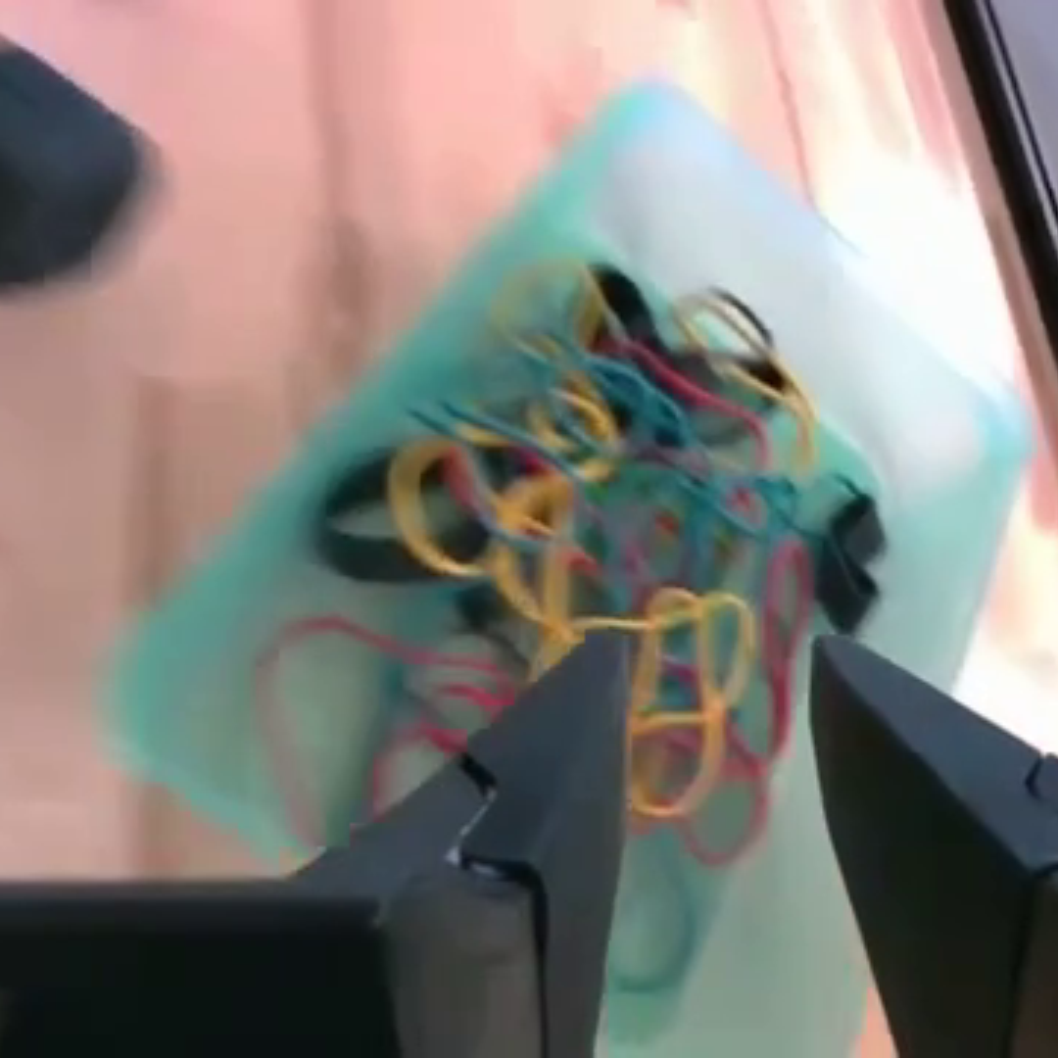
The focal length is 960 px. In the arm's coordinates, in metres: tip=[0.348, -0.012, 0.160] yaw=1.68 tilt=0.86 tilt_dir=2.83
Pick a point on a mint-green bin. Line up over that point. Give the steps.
Mint-green bin: at (659, 201)
Spot straight below the gripper: (404, 824)
Error right in the image: about 0.059 m
Error up in the image: about 0.206 m
Image right, in the arm's axes = (cos(yaw), sin(yaw)) = (cos(1.68), sin(1.68)) = (-0.109, 0.994)
Image up, in the arm's axes = (-sin(yaw), cos(yaw)) = (-0.994, -0.109)
Move = error right * image right + error up * image up = 0.059 * (-0.109, 0.994) + 0.206 * (-0.994, -0.109) = (-0.211, 0.036) m
Goal = tip + move = (0.348, -0.012) + (-0.211, 0.036) = (0.137, 0.024) m
Distance to move = sqrt((-0.211)^2 + 0.036^2) = 0.214 m
Lined up to begin with (within 0.02 m)? 0.214 >= 0.02, so no
